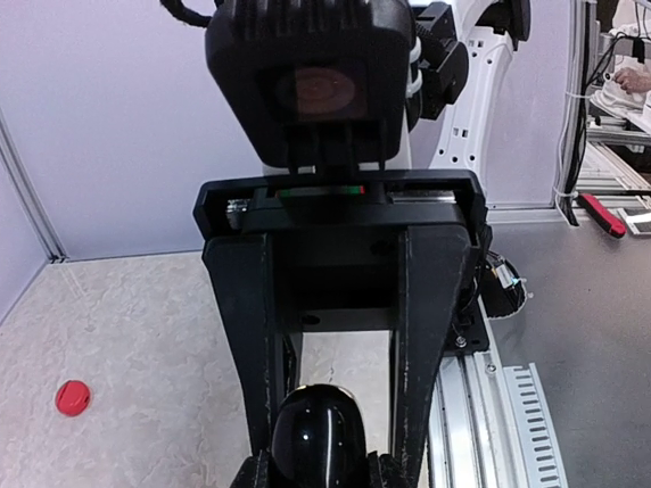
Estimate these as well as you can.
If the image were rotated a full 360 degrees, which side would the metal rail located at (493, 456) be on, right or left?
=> right
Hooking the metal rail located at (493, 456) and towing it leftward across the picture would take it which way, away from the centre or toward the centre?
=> toward the centre
